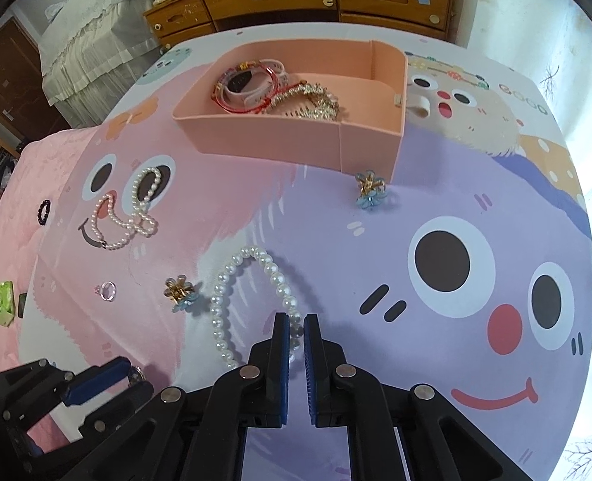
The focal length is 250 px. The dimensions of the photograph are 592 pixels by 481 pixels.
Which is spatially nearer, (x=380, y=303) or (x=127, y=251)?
(x=380, y=303)

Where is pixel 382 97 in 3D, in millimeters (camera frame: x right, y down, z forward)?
(78, -132, 196)

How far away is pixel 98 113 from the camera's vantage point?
3.795ft

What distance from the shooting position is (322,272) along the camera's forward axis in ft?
0.497

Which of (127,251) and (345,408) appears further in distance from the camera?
(127,251)

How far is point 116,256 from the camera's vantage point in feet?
0.611

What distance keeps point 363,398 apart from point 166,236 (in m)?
0.178

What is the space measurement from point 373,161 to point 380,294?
8.3cm

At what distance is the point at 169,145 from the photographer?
0.224 metres

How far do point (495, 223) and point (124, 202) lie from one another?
0.321 metres

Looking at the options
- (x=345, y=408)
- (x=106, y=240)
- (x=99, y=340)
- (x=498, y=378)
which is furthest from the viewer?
(x=106, y=240)

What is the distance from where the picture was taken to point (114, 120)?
288 millimetres

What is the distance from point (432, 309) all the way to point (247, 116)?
166mm

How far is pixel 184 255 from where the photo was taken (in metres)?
0.172

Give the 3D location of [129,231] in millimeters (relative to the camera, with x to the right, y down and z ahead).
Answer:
(-149, -11, 193)

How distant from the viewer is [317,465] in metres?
0.107

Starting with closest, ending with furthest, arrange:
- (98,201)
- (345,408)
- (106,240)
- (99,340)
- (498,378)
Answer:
(345,408) < (498,378) < (99,340) < (106,240) < (98,201)

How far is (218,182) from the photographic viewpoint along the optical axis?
19.1 centimetres

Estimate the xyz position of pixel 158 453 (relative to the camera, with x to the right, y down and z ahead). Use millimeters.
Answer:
(-33, 50, 38)

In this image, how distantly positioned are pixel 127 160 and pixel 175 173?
0.093m

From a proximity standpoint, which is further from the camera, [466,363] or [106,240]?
[106,240]

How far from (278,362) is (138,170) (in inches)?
9.52

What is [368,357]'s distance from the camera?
5.07 inches
